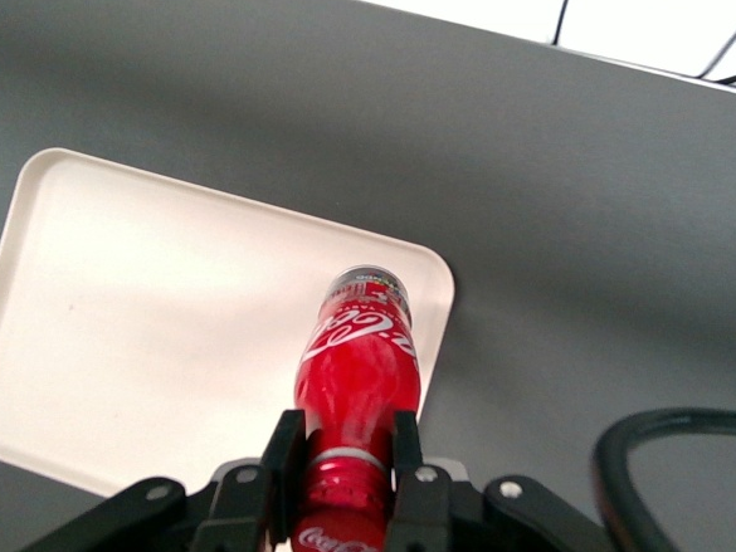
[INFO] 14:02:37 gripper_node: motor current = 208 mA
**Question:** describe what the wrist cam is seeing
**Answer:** A black gripper is holding a red Coca-Cola bottle over or near a pale, round-cornered tray on a plain grey surface. A thick black cable loops in at the lower right, and there's a bright white area with thin dark lines at the top right.

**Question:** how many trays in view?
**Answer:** There is one tray.

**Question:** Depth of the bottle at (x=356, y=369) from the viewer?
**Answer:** 16 cm

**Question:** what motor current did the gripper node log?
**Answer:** It logged 208 mA.

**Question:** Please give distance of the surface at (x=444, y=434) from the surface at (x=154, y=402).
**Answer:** 24 cm

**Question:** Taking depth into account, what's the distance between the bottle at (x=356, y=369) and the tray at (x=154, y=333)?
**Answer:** 30 cm

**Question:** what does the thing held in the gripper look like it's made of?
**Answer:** It looks like plastic.

